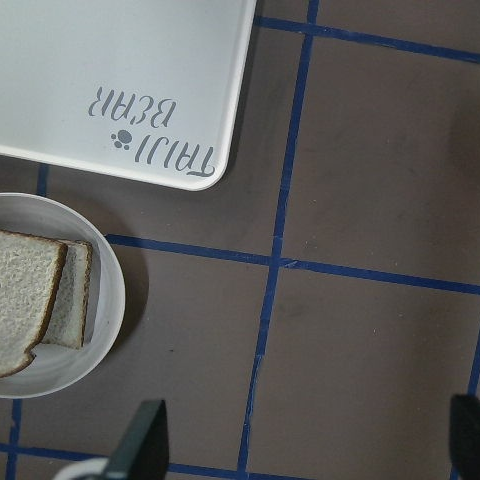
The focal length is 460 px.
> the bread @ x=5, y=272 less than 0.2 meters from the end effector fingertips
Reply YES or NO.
NO
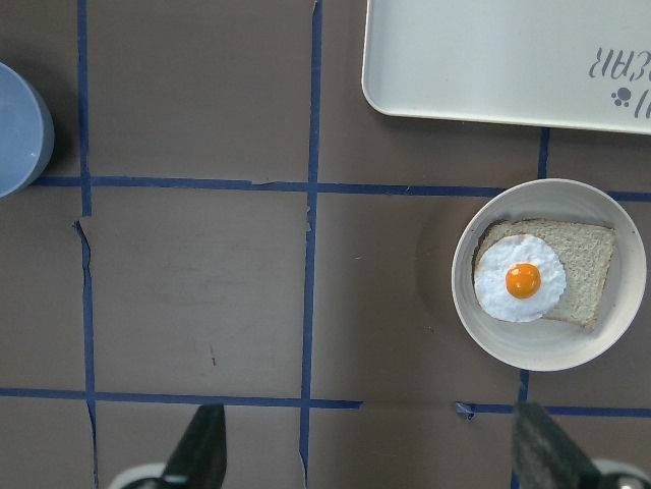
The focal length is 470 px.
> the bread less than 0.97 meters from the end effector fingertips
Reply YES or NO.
YES
